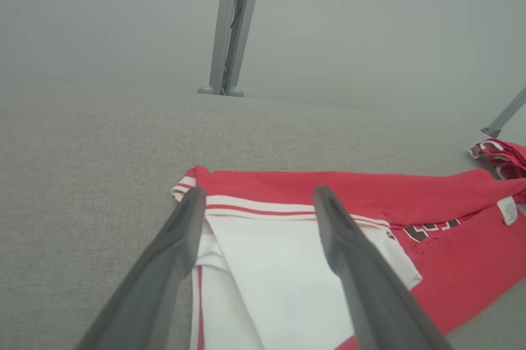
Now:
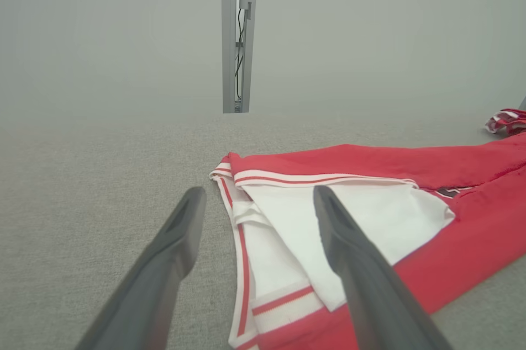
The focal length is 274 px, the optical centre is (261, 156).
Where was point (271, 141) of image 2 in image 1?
[265, 145]
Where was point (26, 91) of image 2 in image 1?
out of view
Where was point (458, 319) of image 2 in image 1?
out of view
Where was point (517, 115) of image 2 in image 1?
[502, 148]
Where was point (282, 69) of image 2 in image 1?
[278, 48]
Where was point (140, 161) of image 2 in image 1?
[121, 157]
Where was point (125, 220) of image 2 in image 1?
[104, 239]
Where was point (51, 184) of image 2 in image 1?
[15, 178]
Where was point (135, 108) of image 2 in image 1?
[111, 66]
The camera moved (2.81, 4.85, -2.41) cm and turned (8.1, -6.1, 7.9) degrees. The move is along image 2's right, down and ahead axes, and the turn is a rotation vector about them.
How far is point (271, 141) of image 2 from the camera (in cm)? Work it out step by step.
Same point in image 1: (265, 145)
Lens distortion: small
Corrected for the turn = (265, 145) rotated by (-8.1, 6.1, -7.9) degrees = (295, 181)
Disparity in y = 181 − 141 = 40 px
Pixels from centre = 181 − 156 = 25 px
Depth = (focal length × move down − pixels from centre × move ahead) ÷ disparity = (274 × 4.85 − 25 × (-2.41)) ÷ 40 = (1328.9 − (-60.25)) ÷ 40 = 1389.15 ÷ 40 = 34.7 cm
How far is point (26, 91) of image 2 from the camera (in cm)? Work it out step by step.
Same point in image 1: out of view, so can't triangulate
Estimated depth ≈ 56.9 cm
